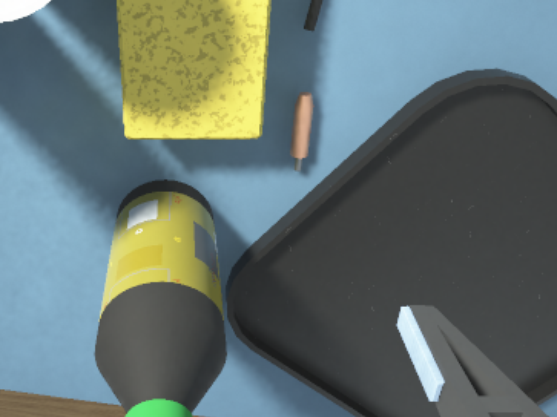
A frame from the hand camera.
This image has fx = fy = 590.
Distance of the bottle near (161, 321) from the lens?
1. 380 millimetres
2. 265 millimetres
2

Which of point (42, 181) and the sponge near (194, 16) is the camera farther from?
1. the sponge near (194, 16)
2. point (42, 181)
2

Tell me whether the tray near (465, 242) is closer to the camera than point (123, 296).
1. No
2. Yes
1

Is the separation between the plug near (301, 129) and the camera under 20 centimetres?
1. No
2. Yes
1

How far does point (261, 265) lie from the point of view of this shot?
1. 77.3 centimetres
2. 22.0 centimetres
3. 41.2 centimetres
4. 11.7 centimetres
3

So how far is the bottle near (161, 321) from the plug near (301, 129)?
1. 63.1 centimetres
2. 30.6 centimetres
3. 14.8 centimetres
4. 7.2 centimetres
3

